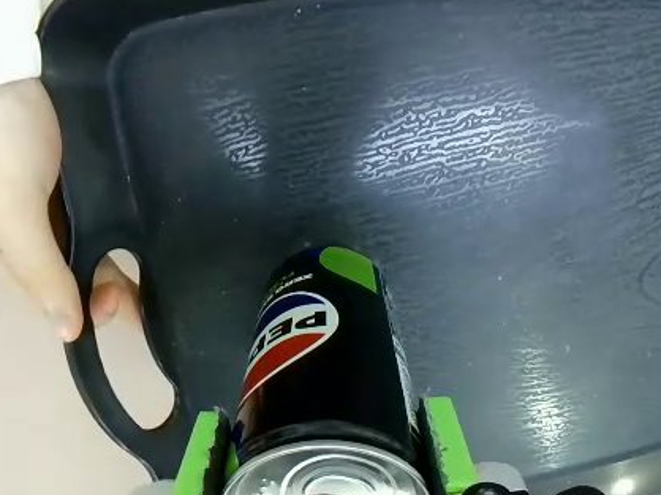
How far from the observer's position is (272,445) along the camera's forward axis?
4.69 inches

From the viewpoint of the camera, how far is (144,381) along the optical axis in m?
0.467

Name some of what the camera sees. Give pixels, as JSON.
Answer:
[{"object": "can", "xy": [321, 358]}]

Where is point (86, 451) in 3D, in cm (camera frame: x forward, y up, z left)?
(49.1, -19.5, 23.3)

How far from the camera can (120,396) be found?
0.470 metres

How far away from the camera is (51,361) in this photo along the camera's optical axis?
45.5 centimetres

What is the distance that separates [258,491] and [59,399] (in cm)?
42.8

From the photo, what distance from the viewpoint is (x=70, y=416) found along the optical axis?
47.7 cm

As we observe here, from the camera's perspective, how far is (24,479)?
50.3cm

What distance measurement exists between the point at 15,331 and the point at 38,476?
17.5 cm

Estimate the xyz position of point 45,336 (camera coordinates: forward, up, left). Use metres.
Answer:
(0.446, -0.075, 0.244)

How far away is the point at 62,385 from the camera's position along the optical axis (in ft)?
1.524

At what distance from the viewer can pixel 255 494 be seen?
0.118m
